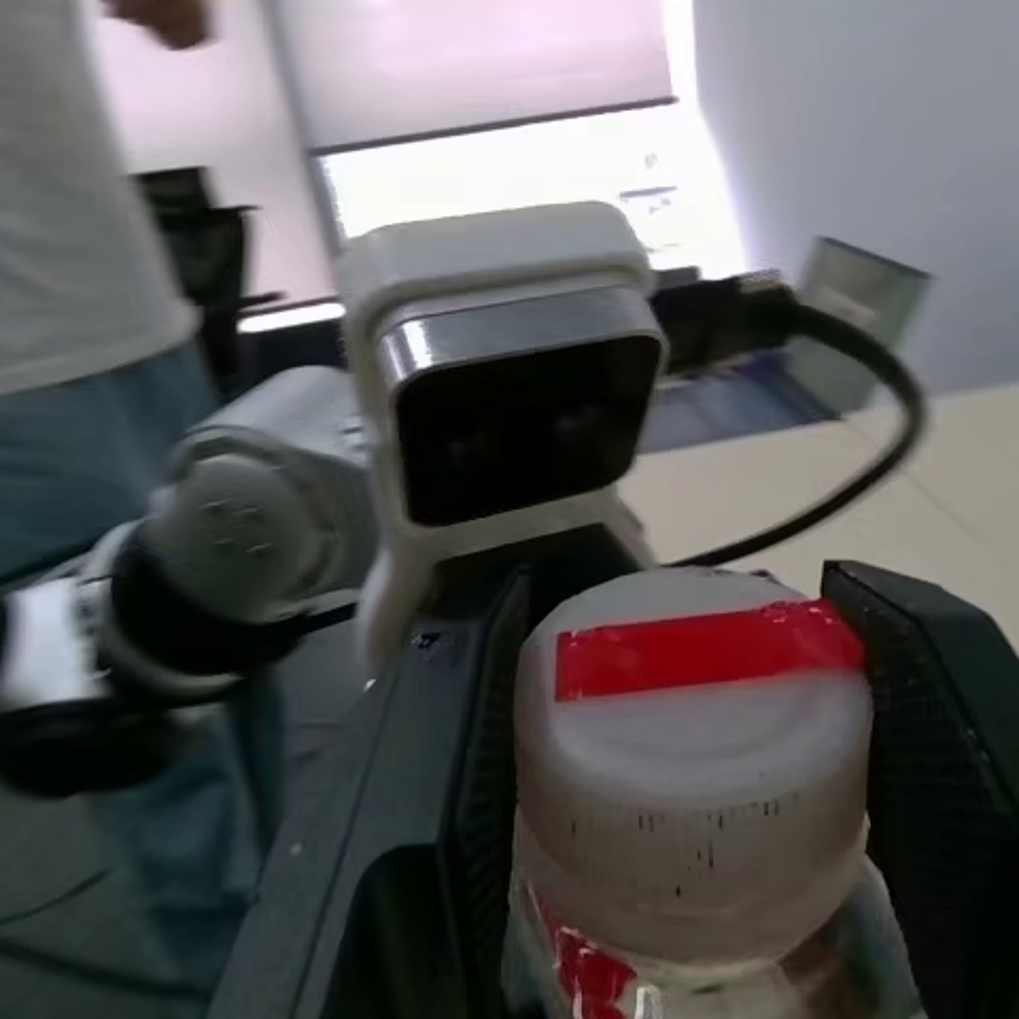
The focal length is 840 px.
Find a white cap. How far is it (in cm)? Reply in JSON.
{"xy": [695, 816], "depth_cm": 7.5}
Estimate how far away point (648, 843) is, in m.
0.076
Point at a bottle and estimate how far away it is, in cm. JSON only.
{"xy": [695, 879], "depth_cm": 7.6}
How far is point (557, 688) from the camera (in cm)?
8.1
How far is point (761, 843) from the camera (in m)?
0.076
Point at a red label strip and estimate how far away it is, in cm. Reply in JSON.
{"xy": [780, 637], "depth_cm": 8.2}
